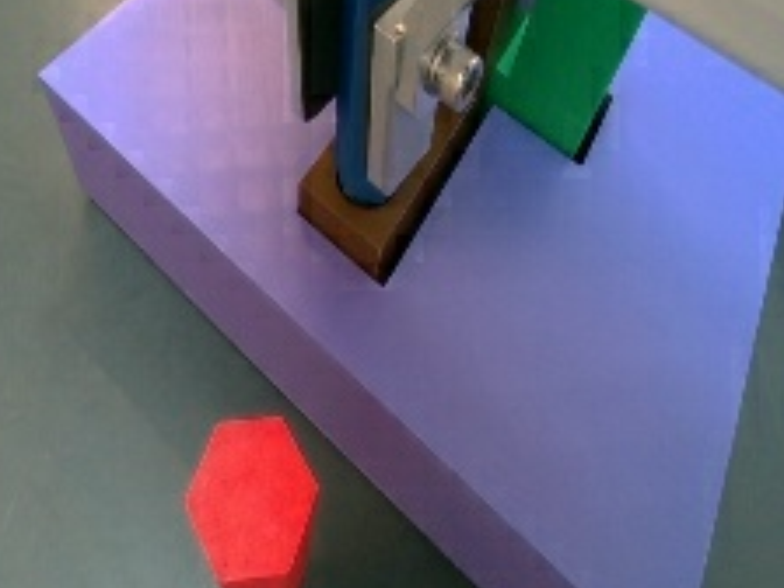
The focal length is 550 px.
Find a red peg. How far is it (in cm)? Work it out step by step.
Pixel: (257, 516)
Edges: (190, 525), (313, 525)
Size in the image = 313 - 190 = 123 px
Physical size ≈ 2.0 cm
Distance = focal length × physical size / size in the image = 550 × 2.0 / 123 = 8.9 cm
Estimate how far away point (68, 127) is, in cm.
20.0
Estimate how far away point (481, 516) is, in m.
0.147
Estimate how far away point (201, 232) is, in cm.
16.9
